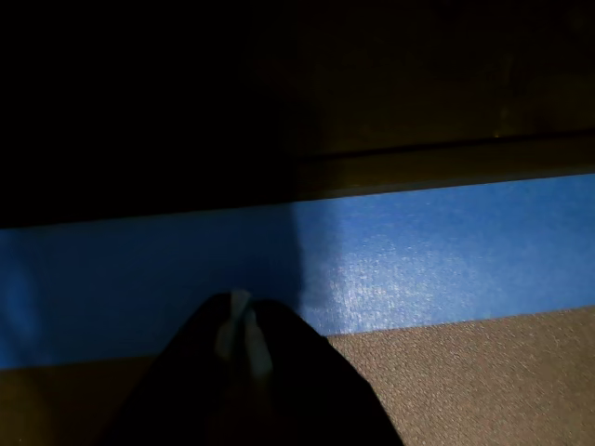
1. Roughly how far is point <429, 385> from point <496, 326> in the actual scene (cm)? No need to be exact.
approximately 3 cm
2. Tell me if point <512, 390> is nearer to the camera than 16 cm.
yes
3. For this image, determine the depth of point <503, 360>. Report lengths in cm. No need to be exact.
approximately 11 cm
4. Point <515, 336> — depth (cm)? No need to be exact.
approximately 11 cm
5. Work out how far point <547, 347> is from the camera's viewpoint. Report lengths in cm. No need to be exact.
approximately 11 cm
